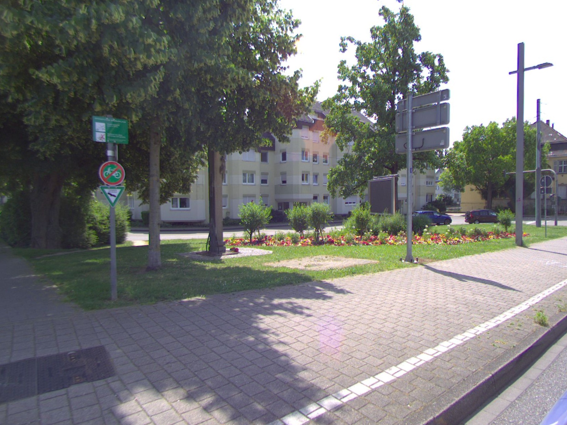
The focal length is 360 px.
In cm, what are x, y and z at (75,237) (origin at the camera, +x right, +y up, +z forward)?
(-910, -107, 1600)

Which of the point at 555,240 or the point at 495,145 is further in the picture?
the point at 495,145

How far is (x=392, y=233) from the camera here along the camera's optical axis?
1666 cm

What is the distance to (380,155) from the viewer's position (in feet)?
75.1

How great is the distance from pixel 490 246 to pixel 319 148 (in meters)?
36.0

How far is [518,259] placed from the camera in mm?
9394

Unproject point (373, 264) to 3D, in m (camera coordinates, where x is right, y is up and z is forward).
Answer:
(1.99, -1.10, 7.75)

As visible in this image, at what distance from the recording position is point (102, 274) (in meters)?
6.71

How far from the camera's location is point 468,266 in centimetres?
818

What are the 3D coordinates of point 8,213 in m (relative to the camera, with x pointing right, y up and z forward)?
(-11.56, -0.05, 15.42)

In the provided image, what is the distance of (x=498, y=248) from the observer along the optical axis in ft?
39.1

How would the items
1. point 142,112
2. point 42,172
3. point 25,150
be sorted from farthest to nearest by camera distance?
point 25,150 > point 42,172 > point 142,112

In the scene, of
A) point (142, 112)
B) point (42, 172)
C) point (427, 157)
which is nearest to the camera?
point (142, 112)

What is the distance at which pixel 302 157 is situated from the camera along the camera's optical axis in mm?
44917

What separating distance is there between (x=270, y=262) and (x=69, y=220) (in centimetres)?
1122

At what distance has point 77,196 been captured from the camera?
19086 mm

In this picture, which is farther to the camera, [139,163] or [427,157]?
[427,157]

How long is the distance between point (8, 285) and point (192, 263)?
3.27 m

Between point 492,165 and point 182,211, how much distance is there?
41.0 metres

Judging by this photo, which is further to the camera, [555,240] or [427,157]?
[427,157]

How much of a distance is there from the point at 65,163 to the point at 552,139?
6730cm

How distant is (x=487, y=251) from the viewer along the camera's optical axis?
35.1 ft

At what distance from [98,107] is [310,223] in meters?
9.91
